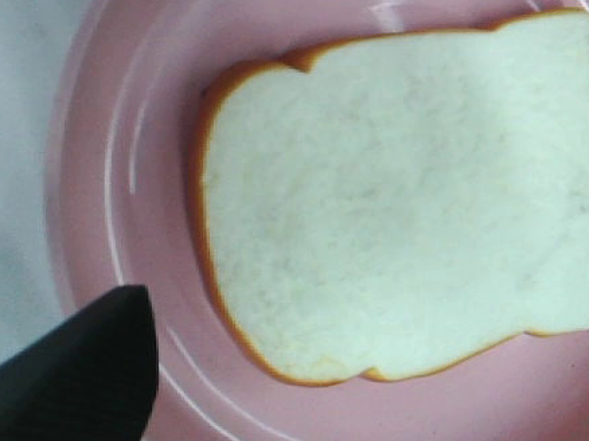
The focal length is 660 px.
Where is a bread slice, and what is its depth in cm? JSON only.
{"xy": [398, 205], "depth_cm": 18.8}
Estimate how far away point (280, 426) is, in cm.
19.9
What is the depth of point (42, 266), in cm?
18.1
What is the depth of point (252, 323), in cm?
17.6
